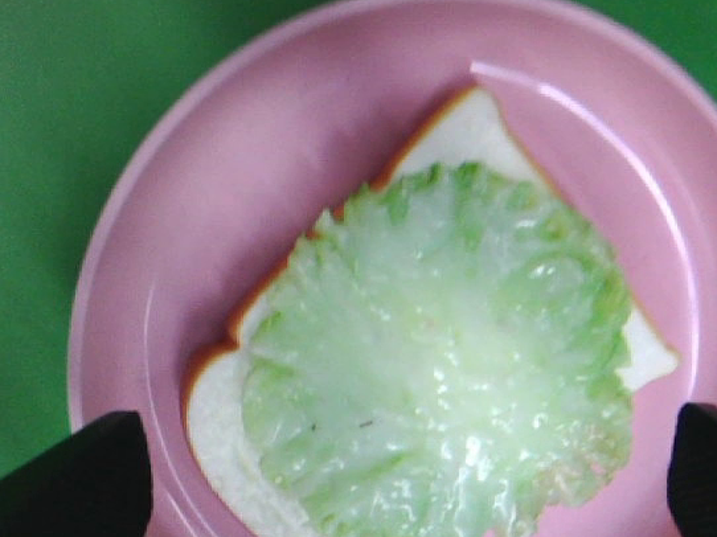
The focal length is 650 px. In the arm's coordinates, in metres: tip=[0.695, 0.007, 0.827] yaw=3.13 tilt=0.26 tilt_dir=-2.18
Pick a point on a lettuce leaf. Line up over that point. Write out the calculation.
Lettuce leaf: pixel (439, 389)
Going straight down, the gripper lands at: (370, 358)
Offset right in the picture ≈ 0.021 m
Offset up in the picture ≈ -0.010 m
Picture right, in the arm's axes = (cos(yaw), sin(yaw)) = (cos(3.13), sin(3.13)) = (-1.000, 0.012)
Picture up, in the arm's axes = (-sin(yaw), cos(yaw)) = (-0.012, -1.000)
Move = offset right × picture right + offset up × picture up = 0.021 × (-1.000, 0.012) + (-0.010) × (-0.012, -1.000) = (-0.021, 0.010) m
Goal = tip + move = (0.695, 0.007) + (-0.021, 0.010) = (0.674, 0.017) m
Distance to move = √((-0.021)² + 0.010²) = 0.023 m
Already lined up (within 0.02 m)? 0.023 ≥ 0.02, so no
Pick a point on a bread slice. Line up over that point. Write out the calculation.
Bread slice: pixel (479, 124)
Going straight down, the gripper lands at: (370, 358)
Offset right in the picture ≈ 0.032 m
Offset up in the picture ≈ 0.066 m
Picture right, in the arm's axes = (cos(yaw), sin(yaw)) = (cos(3.13), sin(3.13)) = (-1.000, 0.012)
Picture up, in the arm's axes = (-sin(yaw), cos(yaw)) = (-0.012, -1.000)
Move = offset right × picture right + offset up × picture up = 0.032 × (-1.000, 0.012) + 0.066 × (-0.012, -1.000) = (-0.033, -0.066) m
Goal = tip + move = (0.695, 0.007) + (-0.033, -0.066) = (0.662, -0.059) m
Distance to move = √((-0.033)² + (-0.066)²) = 0.074 m
Already lined up (within 0.02 m)? 0.074 ≥ 0.02, so no
